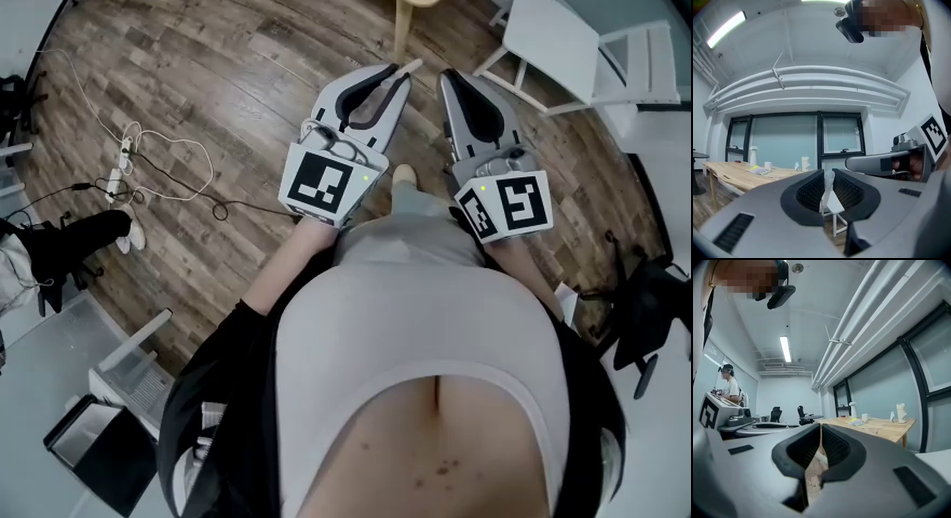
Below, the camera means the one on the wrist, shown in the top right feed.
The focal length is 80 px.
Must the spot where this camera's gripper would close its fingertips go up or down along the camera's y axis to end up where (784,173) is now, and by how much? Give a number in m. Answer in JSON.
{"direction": "down", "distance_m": 0.428}

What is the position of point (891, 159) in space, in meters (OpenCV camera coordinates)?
(0.109, 0.047, 0.087)

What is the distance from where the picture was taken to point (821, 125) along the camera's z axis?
142.1 cm

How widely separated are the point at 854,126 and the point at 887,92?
0.957 metres

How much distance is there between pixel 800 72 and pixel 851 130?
1.351m

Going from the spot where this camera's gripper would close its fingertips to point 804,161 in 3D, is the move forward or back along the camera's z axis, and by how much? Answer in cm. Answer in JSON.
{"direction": "forward", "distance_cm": 73.5}

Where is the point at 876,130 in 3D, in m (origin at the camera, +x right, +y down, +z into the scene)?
(0.939, 0.030, 1.140)

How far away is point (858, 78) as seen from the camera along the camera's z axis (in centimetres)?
103.3

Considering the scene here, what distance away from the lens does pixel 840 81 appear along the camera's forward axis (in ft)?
3.312

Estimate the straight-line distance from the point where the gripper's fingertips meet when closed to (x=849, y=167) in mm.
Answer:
38

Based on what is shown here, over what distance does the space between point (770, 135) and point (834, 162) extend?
1383 millimetres

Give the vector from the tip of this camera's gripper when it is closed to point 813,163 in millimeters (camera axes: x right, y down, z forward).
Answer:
(-169, 572, 1193)

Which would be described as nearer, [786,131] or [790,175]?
[790,175]

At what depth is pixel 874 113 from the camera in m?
1.283

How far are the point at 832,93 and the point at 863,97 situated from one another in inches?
25.03

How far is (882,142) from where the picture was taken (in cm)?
114.1

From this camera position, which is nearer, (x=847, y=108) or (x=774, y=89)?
(x=774, y=89)

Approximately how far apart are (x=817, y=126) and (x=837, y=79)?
0.857m

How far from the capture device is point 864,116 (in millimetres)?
1361

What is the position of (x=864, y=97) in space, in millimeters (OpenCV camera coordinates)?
(834, -624, 1327)

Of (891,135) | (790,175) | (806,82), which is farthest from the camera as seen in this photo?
(891,135)

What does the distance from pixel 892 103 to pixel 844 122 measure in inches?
52.07

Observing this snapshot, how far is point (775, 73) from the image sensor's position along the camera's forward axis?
78.3cm

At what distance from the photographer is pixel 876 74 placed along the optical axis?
1495 mm

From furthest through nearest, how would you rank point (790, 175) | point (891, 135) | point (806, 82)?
point (891, 135) → point (806, 82) → point (790, 175)

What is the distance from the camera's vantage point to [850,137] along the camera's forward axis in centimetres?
145.1

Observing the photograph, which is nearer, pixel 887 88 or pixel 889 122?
pixel 887 88
